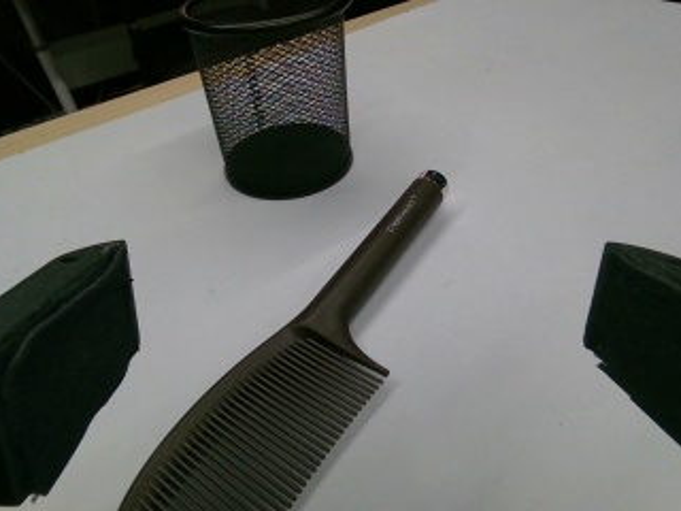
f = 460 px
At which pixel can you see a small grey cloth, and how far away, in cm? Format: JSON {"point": null, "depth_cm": null}
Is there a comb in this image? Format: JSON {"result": true}
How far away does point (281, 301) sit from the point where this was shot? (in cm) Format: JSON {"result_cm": 21.1}
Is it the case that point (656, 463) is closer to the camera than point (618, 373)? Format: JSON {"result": false}
